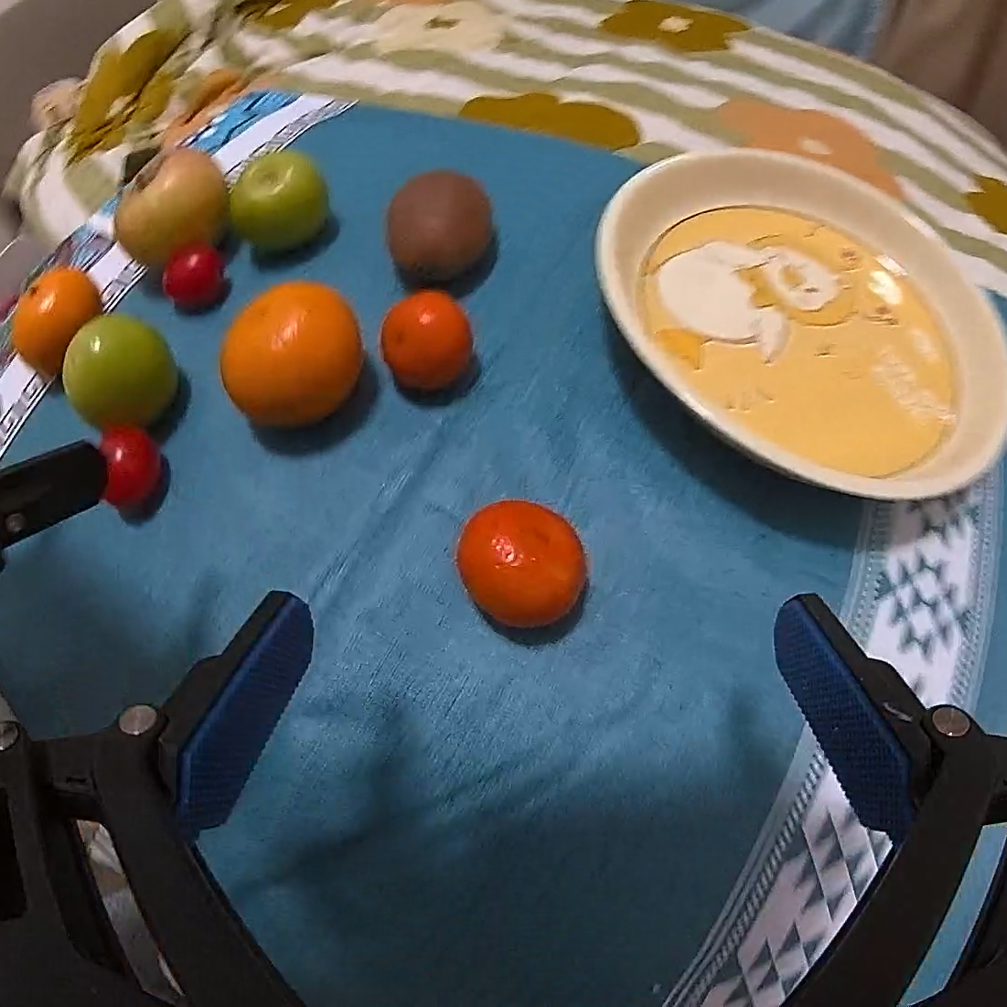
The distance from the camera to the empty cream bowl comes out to 19.8 cm.
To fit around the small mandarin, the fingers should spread 3.6 cm.
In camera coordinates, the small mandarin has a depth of 15.3 cm.
